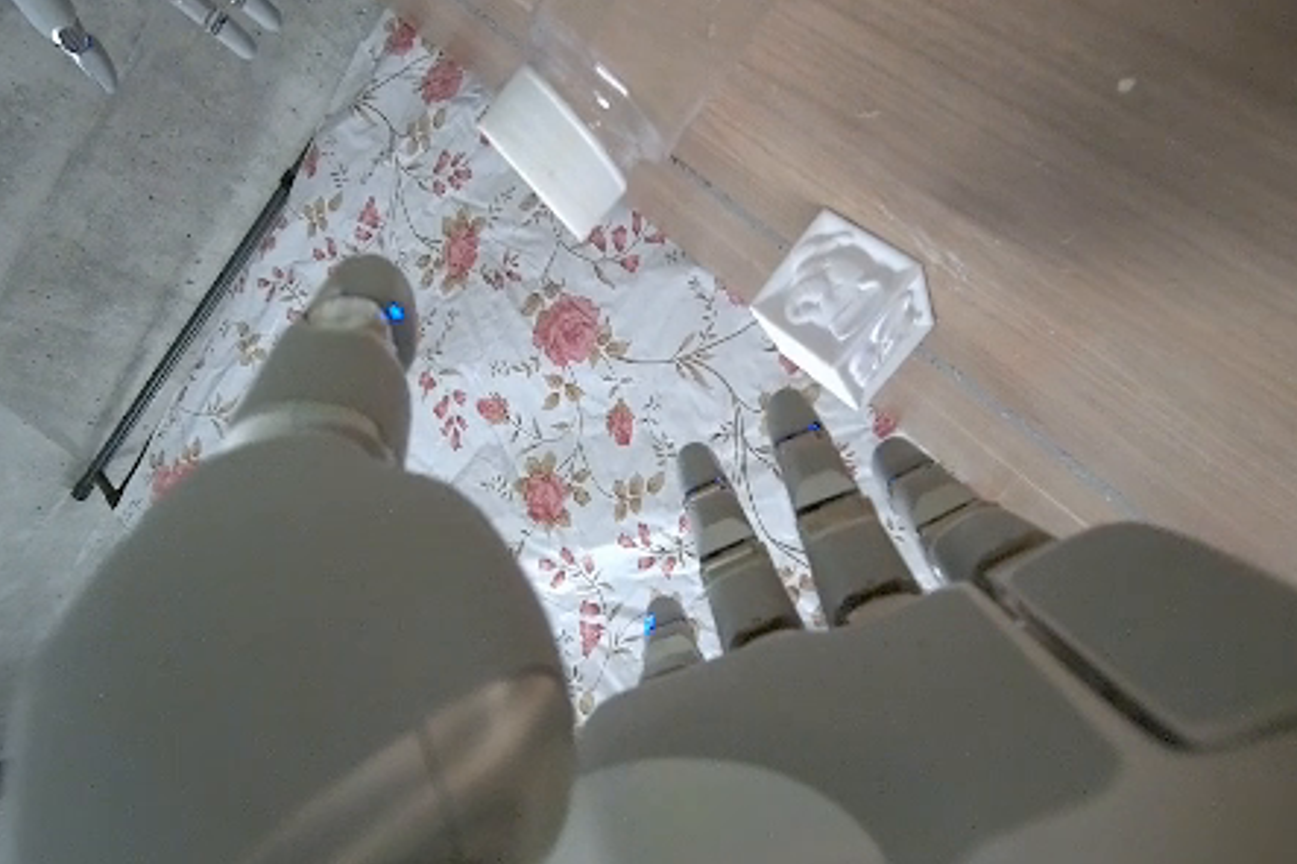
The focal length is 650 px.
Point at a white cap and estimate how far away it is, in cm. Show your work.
Pixel: (537, 130)
Edges: (523, 178), (583, 123)
Size in the image = sqrt((583 - 523)**2 + (178 - 123)**2) = 81 px
True size ~ 1.8 cm
Distance = focal length * true size / size in the image = 650 * 1.8 / 81 = 14.4 cm
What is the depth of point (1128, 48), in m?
0.118
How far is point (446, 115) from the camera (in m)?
0.828
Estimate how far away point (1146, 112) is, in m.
0.126
